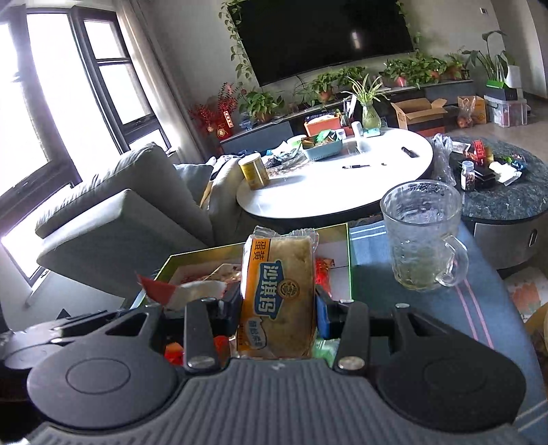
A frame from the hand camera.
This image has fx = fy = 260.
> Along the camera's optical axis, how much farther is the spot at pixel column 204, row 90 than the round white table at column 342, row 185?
1419 millimeters
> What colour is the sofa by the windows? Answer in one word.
Grey
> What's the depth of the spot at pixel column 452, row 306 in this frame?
199 millimeters
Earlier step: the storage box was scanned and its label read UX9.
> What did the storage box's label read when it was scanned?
It read UX9.
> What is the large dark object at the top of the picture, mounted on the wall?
It is a large flat screen, like a television, that appears to be off.
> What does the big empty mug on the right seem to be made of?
It seems to be made of clear glass or plastic.
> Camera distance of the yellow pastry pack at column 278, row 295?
112 millimeters
